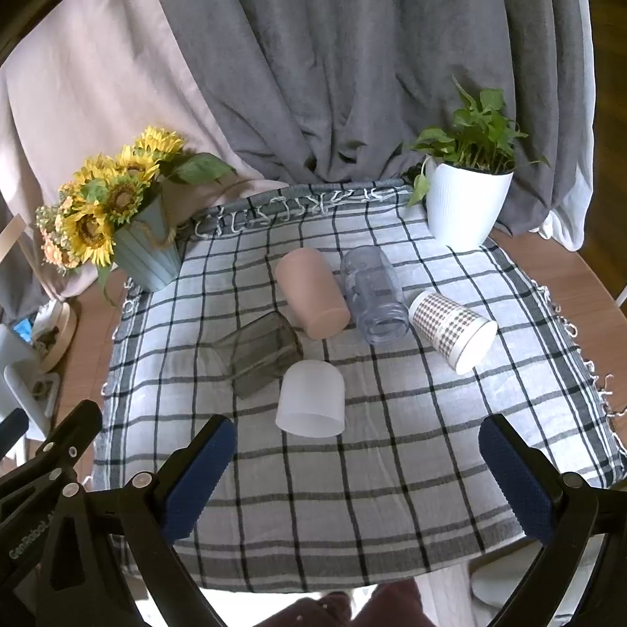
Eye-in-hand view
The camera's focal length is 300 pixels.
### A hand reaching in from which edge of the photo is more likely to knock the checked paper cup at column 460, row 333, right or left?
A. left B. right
B

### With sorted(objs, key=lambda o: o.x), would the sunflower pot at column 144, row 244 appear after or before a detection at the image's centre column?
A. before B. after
A

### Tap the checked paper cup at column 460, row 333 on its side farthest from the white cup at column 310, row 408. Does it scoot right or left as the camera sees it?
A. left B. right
A

